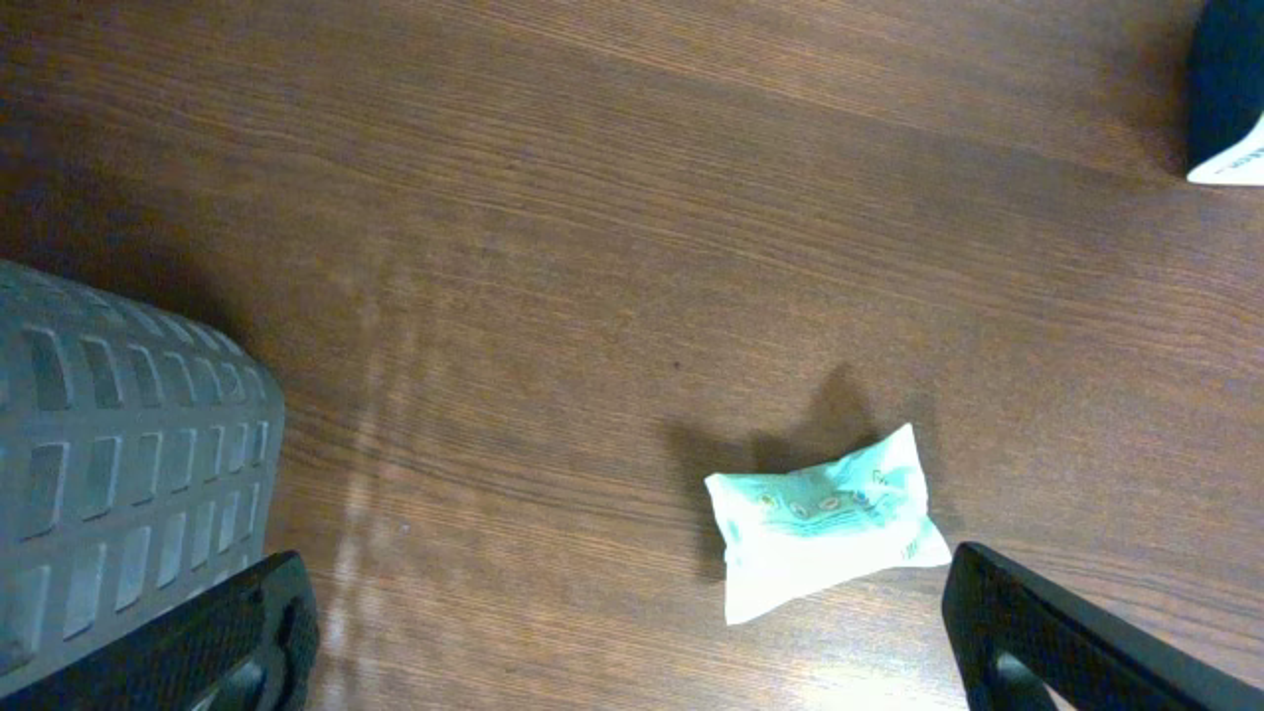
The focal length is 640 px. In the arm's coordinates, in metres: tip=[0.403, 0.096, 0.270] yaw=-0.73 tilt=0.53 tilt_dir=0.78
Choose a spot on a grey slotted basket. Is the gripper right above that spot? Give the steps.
Grey slotted basket: pixel (143, 411)
Going straight down, the gripper lands at: (614, 449)
Error right in the image ≈ -0.169 m
Error up in the image ≈ 0.022 m
Image right, in the arm's axes = (cos(yaw), sin(yaw)) = (cos(-0.73), sin(-0.73)) = (0.745, -0.667)
Image up, in the arm's axes = (-sin(yaw), cos(yaw)) = (0.667, 0.745)
Move = error right · image right + error up · image up = -0.169 · (0.745, -0.667) + 0.022 · (0.667, 0.745) = (-0.111, 0.129) m
New position = tip + move = (0.403, 0.096) + (-0.111, 0.129) = (0.292, 0.225) m
Distance to move = √((-0.111)² + 0.129²) = 0.170 m
Lined up (within 0.02 m)? 0.170 ≥ 0.02, so no
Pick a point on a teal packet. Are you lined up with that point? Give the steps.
Teal packet: pixel (826, 524)
Going straight down, the gripper lands at: (614, 449)
Error right in the image ≈ 0.112 m
Error up in the image ≈ -0.037 m
Image right, in the arm's axes = (cos(yaw), sin(yaw)) = (cos(-0.73), sin(-0.73)) = (0.745, -0.667)
Image up, in the arm's axes = (-sin(yaw), cos(yaw)) = (0.667, 0.745)
Move = error right · image right + error up · image up = 0.112 · (0.745, -0.667) + (-0.037) · (0.667, 0.745) = (0.059, -0.102) m
New position = tip + move = (0.403, 0.096) + (0.059, -0.102) = (0.462, -0.006) m
Distance to move = √(0.059² + (-0.102)²) = 0.118 m
Lined up (within 0.02 m)? 0.118 ≥ 0.02, so no
